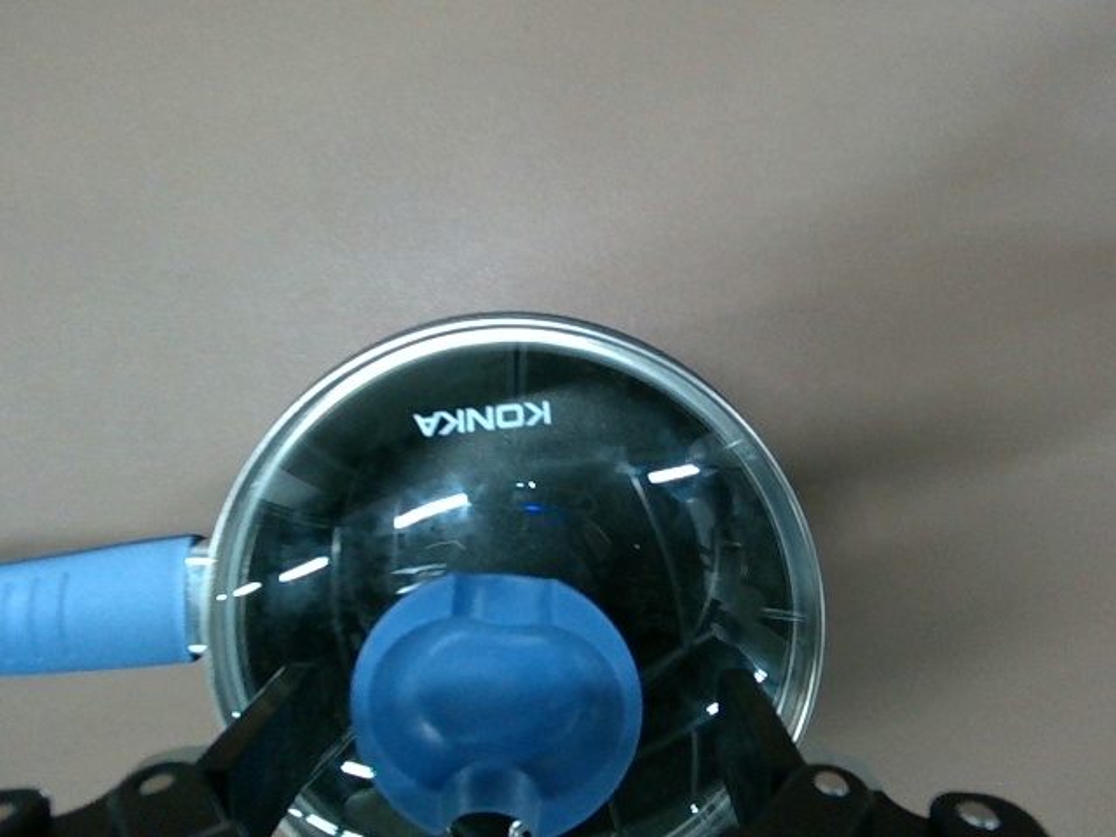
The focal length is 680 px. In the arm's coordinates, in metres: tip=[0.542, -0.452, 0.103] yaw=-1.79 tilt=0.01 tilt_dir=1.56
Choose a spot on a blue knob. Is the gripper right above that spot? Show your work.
Blue knob: pixel (499, 691)
Going straight down, the gripper lands at: (521, 681)
Offset right in the image ~ -0.003 m
Offset up in the image ~ 0.012 m
Image right, in the arm's axes = (cos(yaw), sin(yaw)) = (cos(-1.79), sin(-1.79)) = (-0.217, -0.976)
Image up, in the arm's axes = (-sin(yaw), cos(yaw)) = (0.976, -0.217)
Move = offset right * image right + offset up * image up = -0.003 * (-0.217, -0.976) + 0.012 * (0.976, -0.217) = (0.012, 0.000) m
New position = tip + move = (0.542, -0.452) + (0.012, 0.000) = (0.554, -0.452) m
Length of the move = sqrt(0.012**2 + 0.000**2) = 0.012 m
Lined up (within 0.02 m)? 0.012 < 0.02, so yes
